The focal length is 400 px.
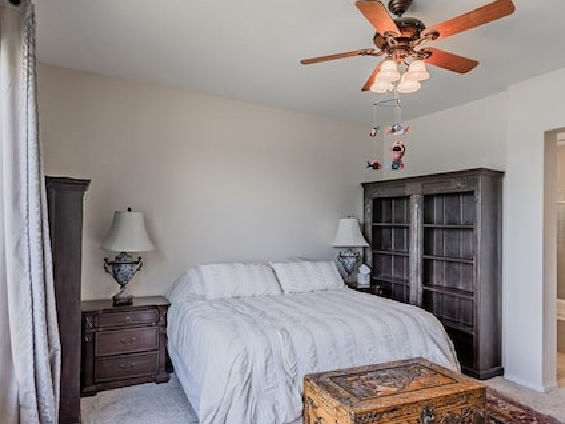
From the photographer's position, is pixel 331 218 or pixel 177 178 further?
pixel 331 218

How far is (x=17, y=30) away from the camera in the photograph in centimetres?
198

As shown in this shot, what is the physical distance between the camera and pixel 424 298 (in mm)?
4150

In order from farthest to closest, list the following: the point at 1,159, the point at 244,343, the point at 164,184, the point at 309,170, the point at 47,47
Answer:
the point at 309,170 → the point at 164,184 → the point at 47,47 → the point at 244,343 → the point at 1,159

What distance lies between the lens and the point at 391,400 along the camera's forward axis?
190cm

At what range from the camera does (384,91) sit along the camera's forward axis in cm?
248

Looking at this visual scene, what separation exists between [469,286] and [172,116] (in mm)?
3324

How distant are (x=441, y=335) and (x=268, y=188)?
7.66ft

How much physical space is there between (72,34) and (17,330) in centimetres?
205

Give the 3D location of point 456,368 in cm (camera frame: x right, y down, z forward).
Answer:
(123, 111, 281)

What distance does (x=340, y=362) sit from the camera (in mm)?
2435

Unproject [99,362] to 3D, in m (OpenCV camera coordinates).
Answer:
(-1.45, 1.19, 3.09)

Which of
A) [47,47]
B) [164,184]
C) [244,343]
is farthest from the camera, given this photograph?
[164,184]

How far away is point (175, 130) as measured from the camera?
3.92 metres

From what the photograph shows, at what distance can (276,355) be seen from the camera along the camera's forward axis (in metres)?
2.30

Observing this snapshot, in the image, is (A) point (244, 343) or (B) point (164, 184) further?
(B) point (164, 184)

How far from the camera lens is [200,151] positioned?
13.3 ft

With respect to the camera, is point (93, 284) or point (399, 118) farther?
point (399, 118)

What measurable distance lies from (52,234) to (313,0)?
2086 millimetres

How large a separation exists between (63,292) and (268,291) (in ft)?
5.76

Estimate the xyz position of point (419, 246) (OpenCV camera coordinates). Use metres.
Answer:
(1.40, 0.35, 4.11)

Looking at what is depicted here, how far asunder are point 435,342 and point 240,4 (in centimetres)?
252

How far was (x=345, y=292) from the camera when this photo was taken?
3825 millimetres
